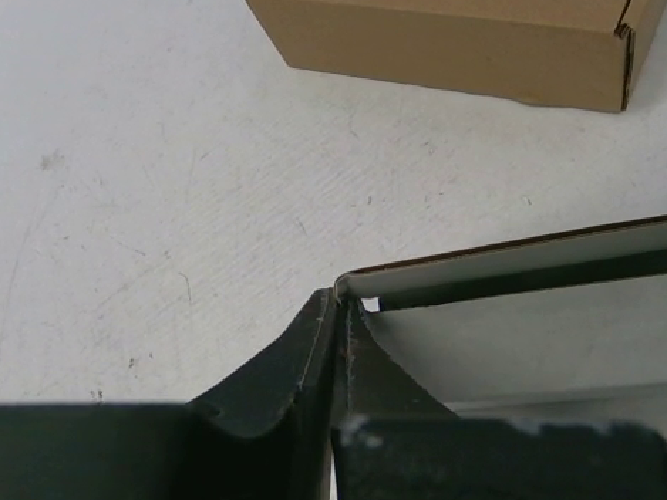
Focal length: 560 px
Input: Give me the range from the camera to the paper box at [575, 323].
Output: Around 5.0 in.
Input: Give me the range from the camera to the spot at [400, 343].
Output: Around 5.3 in.
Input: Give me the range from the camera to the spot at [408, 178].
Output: Around 10.1 in.
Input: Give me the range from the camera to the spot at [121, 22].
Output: Around 15.6 in.
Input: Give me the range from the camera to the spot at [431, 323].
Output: Around 5.3 in.
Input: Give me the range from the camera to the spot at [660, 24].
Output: Around 9.1 in.
